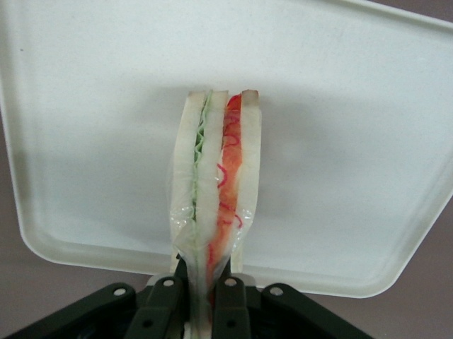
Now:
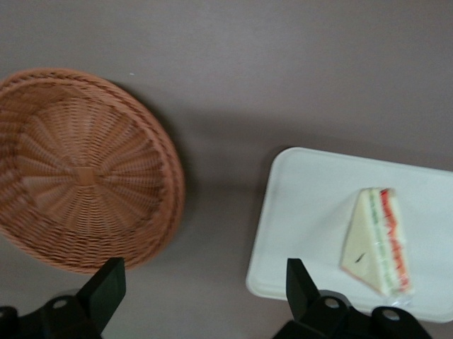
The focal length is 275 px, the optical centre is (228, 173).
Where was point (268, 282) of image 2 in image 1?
[73, 240]
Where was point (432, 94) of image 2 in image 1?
out of view
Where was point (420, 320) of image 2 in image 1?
[328, 295]
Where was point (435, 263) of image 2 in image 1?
[353, 207]
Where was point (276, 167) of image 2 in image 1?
out of view
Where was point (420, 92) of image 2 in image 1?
out of view
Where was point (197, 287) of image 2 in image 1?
out of view
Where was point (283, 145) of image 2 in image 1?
out of view
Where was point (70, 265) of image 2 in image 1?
out of view
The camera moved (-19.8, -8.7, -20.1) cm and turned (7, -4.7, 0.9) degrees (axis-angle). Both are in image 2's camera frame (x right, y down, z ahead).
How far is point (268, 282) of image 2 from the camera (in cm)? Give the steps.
Same point in image 1: (73, 240)
Lens distortion: small
With the camera's turn undone = (73, 240) rotated by (-7, 4.7, -0.9) degrees = (98, 275)
Disparity in x = 98 - 268 = -170 px
Pixels from centre = 98 - 228 = -130 px
Depth = (focal length * move right - pixels from centre * move ahead) / disparity = (275 * (-19.8) - (-130) * (-20.1)) / (-170) = (-5445 - 2613) / (-170) = -8058 / (-170) = 47.4 cm
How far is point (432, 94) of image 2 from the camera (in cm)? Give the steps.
Same point in image 1: out of view, so can't triangulate
Estimated depth ≈ 36.3 cm
